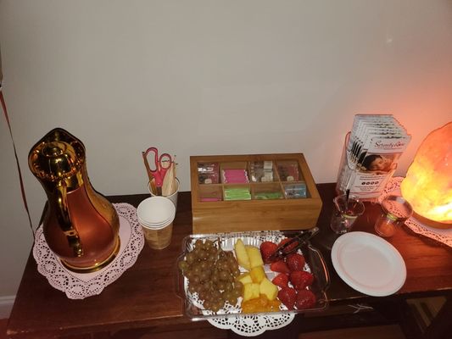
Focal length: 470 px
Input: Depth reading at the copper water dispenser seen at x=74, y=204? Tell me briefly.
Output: 84.4 centimetres or so.
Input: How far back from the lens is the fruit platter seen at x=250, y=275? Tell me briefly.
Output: Estimated at 95.3 centimetres.
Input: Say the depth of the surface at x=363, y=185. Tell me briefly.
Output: Somewhere near 107.2 centimetres.
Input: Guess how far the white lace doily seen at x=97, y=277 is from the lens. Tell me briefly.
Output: About 92.6 centimetres.
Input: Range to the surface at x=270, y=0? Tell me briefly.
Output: 88.4 centimetres.
